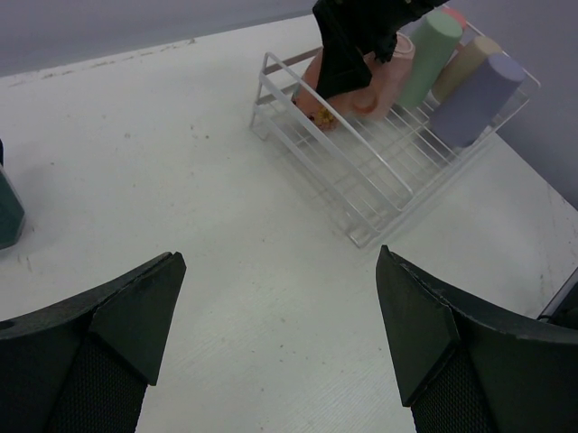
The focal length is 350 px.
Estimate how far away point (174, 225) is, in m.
0.439
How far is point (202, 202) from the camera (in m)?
0.464
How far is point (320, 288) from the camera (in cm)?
44.9
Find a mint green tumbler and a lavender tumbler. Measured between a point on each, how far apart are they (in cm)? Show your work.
Mint green tumbler: at (436, 38), depth ≈ 50.3 cm
Lavender tumbler: at (468, 110), depth ≈ 53.2 cm
Difference in the image plane ≈ 11.3 cm
Depth difference = 53.2 - 50.3 = 2.9 cm
Straight-line distance = √(difference in the image plane² + depth difference²) = √(11.3² + 2.9²) = 11.7 cm
